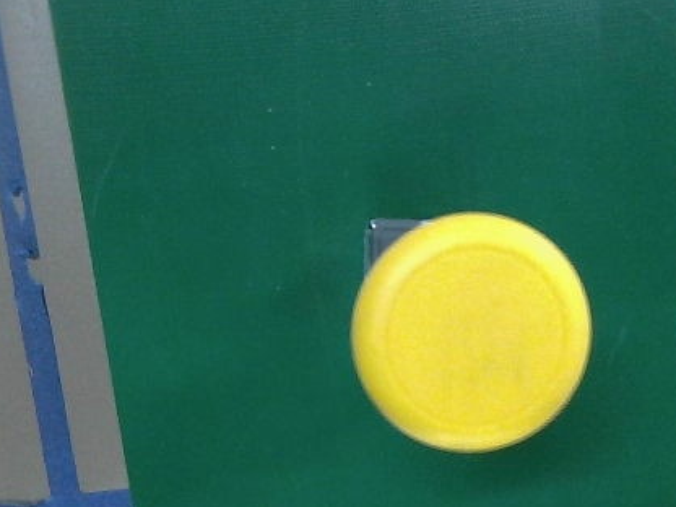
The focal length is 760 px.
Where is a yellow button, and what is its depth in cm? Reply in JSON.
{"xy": [472, 312], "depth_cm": 13.8}
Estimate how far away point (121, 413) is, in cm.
18.8
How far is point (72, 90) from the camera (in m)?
0.176
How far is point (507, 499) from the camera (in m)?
0.198
